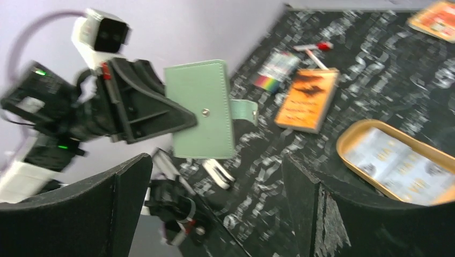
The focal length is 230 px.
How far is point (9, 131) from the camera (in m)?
0.590
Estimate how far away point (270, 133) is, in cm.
61.9
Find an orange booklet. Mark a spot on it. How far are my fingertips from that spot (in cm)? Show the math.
Where the fingertips would meet: pixel (215, 158), depth ≈ 14.9 cm
Orange booklet: pixel (307, 98), depth ≈ 58.5 cm
Forward = object depth - fingertip depth = 58.5 - 14.9 = 43.6 cm
Right of the fingertips ≈ 20.7 cm
Down from the fingertips ≈ -9.9 cm
Total distance = sqrt(forward^2 + right^2 + down^2) = sqrt(43.6^2 + 20.7^2 + (-9.9)^2) = 49.3 cm
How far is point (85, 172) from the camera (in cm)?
73.6
